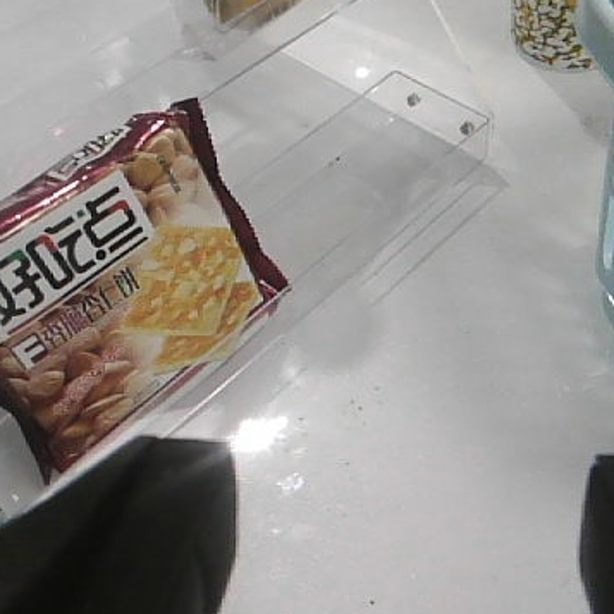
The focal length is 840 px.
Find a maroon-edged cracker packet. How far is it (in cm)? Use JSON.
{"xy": [121, 274], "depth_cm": 37.2}
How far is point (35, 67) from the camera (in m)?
0.610
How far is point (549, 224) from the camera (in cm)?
51.2
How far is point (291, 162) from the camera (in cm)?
54.8
